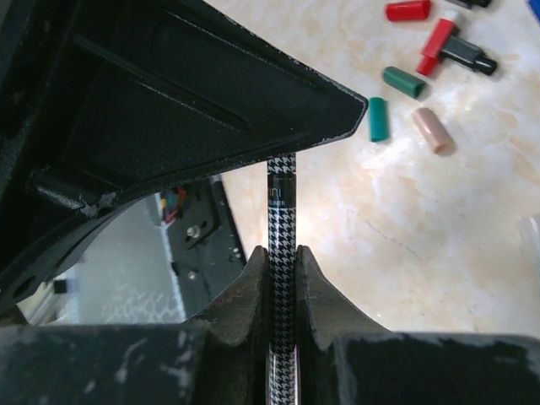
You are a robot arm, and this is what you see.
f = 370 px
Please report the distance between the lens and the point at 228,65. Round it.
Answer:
11 centimetres.
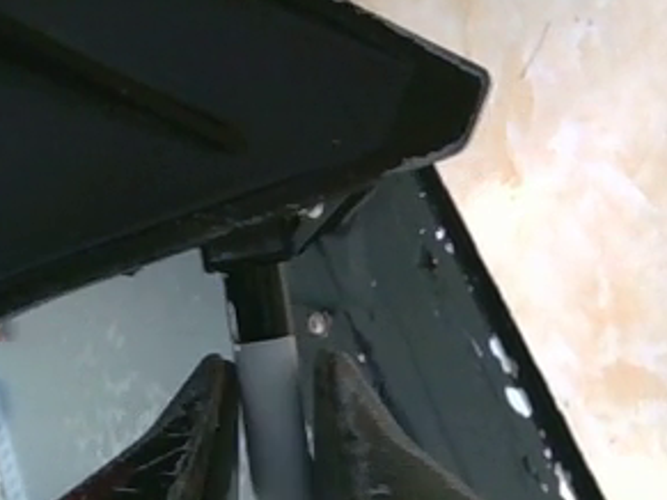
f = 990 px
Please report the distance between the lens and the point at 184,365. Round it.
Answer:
50 centimetres.
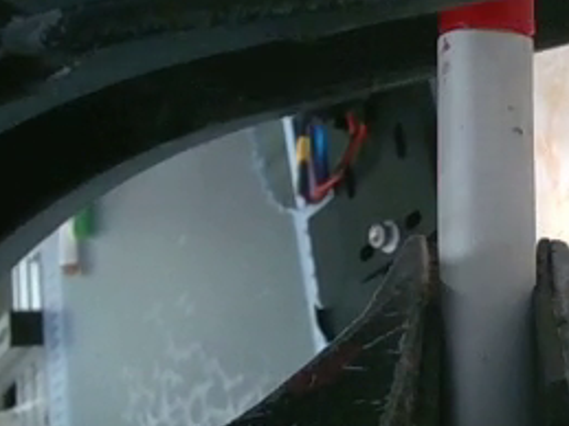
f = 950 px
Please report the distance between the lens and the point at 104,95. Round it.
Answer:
15 centimetres.
